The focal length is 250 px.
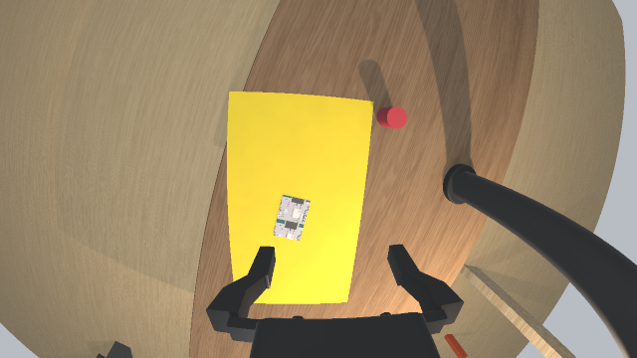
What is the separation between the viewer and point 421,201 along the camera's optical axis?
19.85 inches

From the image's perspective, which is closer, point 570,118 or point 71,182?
point 71,182

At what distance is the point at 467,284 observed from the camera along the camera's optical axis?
1.724 meters

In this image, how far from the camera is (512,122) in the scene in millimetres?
493

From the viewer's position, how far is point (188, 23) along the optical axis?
1.029 m

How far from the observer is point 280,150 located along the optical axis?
0.440 metres

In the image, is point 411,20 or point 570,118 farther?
point 570,118

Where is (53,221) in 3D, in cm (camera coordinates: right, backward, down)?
(-203.3, -113.8, 32.4)

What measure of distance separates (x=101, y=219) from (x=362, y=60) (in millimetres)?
1766

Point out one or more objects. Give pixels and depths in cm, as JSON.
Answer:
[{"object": "card", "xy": [291, 217], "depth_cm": 47.3}, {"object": "cylinder", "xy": [392, 117], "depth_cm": 40.2}]

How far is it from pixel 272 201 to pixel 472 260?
1860 millimetres

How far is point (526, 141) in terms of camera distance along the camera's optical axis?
1.475 metres

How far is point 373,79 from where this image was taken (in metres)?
0.430

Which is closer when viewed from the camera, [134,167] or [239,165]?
[239,165]

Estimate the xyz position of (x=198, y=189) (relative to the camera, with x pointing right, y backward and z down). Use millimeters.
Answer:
(-649, -1257, 57)

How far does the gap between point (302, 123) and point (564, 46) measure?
280.5cm

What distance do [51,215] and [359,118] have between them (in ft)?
7.395

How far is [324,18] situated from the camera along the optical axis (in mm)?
391
